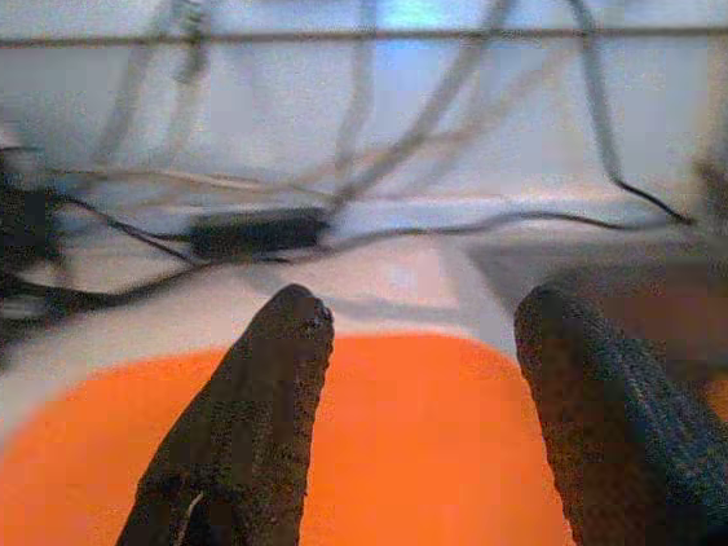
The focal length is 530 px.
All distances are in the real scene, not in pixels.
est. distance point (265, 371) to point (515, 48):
0.498 meters.
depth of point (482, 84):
0.503 meters.
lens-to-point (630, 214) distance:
0.549 meters.
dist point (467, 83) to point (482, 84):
0.015 meters.
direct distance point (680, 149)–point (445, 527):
0.511 meters.
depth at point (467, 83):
0.502 meters.
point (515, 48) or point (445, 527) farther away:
Point (515, 48).
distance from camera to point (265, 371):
0.074 meters.
